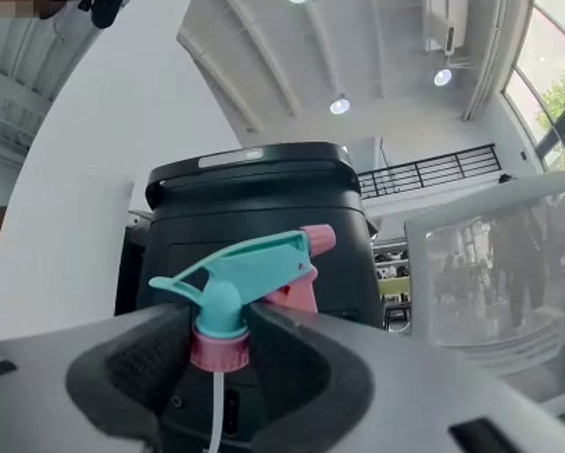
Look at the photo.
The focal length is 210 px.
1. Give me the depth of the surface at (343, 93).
499.2 centimeters
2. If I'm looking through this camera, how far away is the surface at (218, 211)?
40.4 centimeters
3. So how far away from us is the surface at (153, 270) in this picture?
39.3 centimeters
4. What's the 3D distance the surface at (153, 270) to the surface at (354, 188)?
46.4 centimeters
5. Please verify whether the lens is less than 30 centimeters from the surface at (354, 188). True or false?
false
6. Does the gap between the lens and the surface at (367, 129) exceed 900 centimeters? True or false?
false
